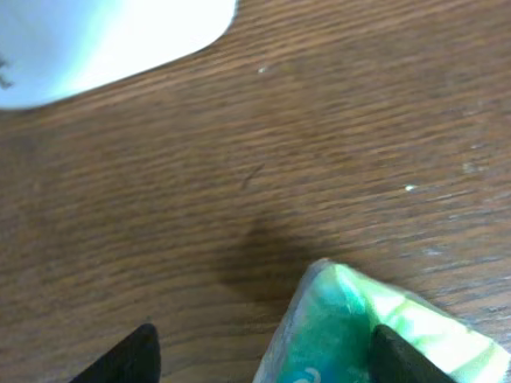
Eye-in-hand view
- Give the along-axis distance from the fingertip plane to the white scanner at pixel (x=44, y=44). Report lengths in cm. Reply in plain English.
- Roughly 4.2 cm.
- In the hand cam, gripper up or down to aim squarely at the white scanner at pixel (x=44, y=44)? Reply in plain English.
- Needs to go up.
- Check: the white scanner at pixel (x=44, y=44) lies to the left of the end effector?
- yep
